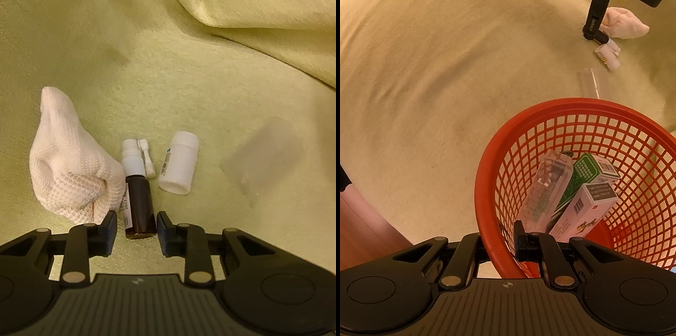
Of the two, the surface at [226, 239] and the white plastic pill bottle at [178, 166], the farther is the white plastic pill bottle at [178, 166].
Measured from the camera, the surface at [222, 197] is 0.15 m away.
Of the surface at [259, 105] and the surface at [197, 255], the camera is farther from the surface at [259, 105].
